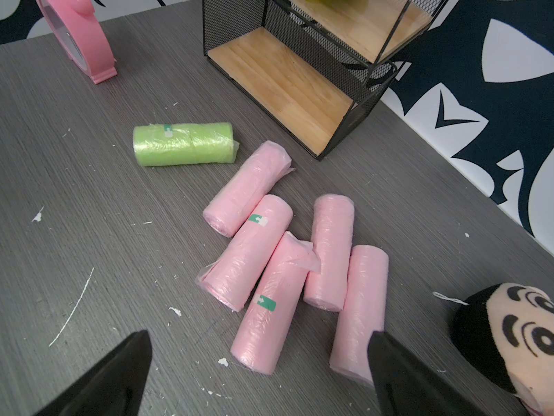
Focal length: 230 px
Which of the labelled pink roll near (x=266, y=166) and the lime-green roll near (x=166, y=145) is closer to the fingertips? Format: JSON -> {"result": "labelled pink roll"}
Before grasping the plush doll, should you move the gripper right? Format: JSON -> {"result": true}
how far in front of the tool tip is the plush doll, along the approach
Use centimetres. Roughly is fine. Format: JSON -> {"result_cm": 10}
